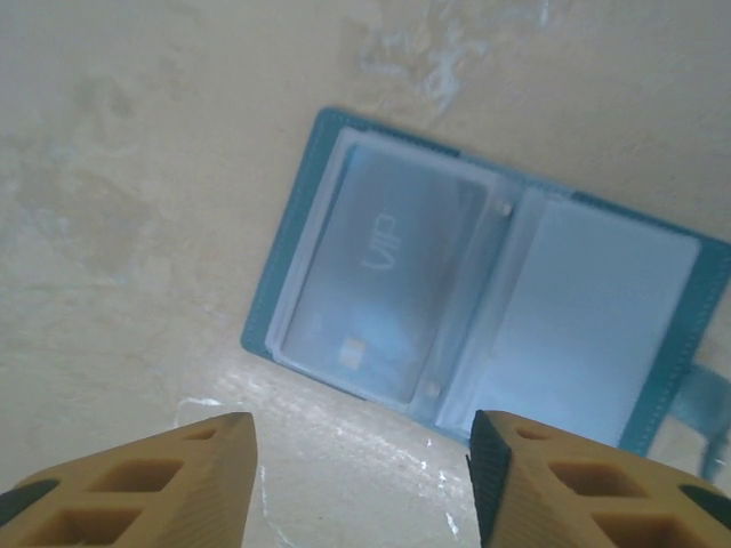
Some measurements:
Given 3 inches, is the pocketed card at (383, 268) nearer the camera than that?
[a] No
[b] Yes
a
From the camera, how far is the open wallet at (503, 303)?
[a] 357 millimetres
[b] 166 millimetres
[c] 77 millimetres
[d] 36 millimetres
b
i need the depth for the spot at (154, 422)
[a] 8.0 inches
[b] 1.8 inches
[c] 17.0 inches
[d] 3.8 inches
a
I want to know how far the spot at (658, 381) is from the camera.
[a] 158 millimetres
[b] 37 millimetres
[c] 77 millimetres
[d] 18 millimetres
a
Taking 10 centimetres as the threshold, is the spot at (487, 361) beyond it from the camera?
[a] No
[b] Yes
b
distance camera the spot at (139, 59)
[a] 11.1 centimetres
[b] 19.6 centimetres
b
